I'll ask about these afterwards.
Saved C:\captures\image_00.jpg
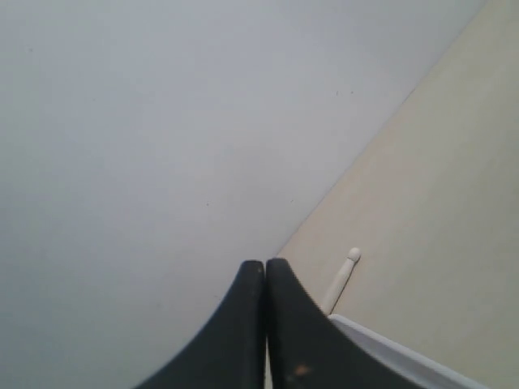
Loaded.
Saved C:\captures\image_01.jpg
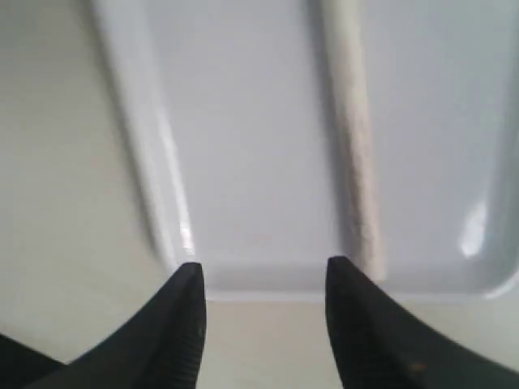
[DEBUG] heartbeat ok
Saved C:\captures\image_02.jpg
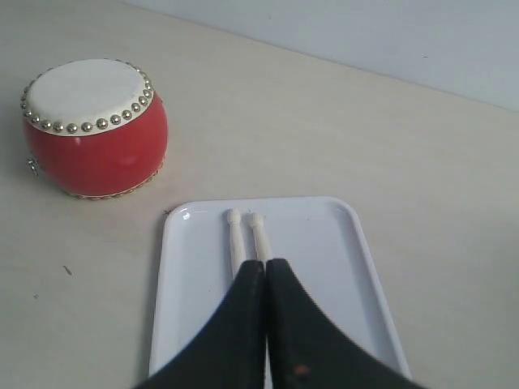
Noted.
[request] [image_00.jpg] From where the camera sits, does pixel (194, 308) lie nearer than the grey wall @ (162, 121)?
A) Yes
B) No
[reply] B)
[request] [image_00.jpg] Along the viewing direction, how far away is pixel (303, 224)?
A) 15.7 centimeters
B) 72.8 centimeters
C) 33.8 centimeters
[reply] B)
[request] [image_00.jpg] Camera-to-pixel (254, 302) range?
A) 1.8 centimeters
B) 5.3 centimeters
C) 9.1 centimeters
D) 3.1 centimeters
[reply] C)
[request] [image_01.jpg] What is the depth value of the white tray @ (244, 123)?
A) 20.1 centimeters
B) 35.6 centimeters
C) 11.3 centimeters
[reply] A)
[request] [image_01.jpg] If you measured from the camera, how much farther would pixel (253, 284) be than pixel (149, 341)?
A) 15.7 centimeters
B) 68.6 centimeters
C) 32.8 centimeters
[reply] A)
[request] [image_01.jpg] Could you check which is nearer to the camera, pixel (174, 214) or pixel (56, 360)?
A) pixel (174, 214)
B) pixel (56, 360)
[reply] A)
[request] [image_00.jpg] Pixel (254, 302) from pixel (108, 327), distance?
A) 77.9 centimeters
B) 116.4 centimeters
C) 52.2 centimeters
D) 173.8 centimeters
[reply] A)
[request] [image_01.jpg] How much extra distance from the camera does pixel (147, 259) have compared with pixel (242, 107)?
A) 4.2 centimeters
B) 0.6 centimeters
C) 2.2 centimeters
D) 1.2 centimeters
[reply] A)
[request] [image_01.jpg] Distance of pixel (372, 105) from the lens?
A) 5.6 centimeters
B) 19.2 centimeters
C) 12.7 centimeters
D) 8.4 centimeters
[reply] B)
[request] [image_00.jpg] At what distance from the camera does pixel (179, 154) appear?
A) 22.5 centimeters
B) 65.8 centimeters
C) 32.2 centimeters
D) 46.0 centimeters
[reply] B)
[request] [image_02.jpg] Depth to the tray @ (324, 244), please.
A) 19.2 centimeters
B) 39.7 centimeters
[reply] B)
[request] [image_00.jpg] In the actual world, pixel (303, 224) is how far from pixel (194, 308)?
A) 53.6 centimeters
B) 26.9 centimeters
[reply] B)
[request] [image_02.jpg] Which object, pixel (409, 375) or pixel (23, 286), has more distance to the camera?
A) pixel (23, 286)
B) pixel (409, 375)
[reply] A)
